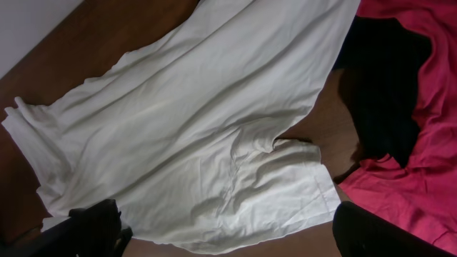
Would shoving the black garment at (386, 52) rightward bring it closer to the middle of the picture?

No

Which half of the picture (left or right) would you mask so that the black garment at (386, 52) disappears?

Right

